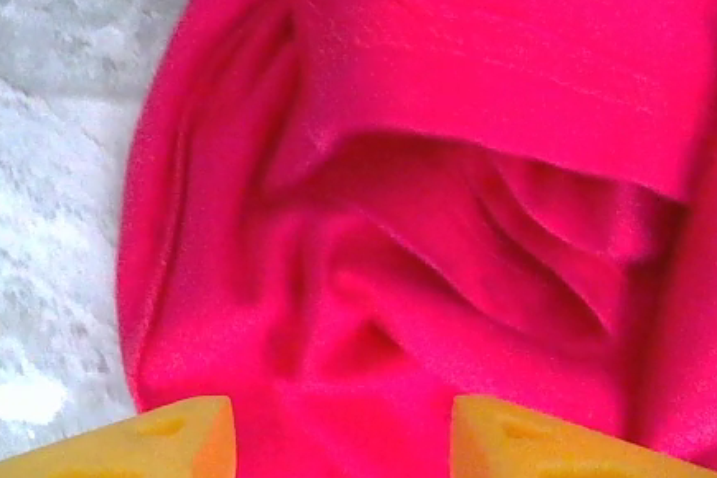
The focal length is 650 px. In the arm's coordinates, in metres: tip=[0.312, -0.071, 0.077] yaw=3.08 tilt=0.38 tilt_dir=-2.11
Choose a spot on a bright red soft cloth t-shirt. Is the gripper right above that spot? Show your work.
Bright red soft cloth t-shirt: at (495, 126)
Spot straight below the gripper: (309, 344)
Gap right in the picture ≈ 0.033 m
Gap up in the picture ≈ 0.043 m
Picture right, in the arm's axes = (cos(yaw), sin(yaw)) = (cos(3.08), sin(3.08)) = (-0.998, 0.062)
Picture up, in the arm's axes = (-sin(yaw), cos(yaw)) = (-0.062, -0.998)
Move = gap right · picture right + gap up · picture up = 0.033 · (-0.998, 0.062) + 0.043 · (-0.062, -0.998) = (-0.036, -0.041) m
Target = tip + move = (0.312, -0.071) + (-0.036, -0.041) = (0.276, -0.112) m
Length of the move = √((-0.036)² + (-0.041)²) = 0.055 m
Lined up (within 0.02 m)? 0.055 ≥ 0.02, so no
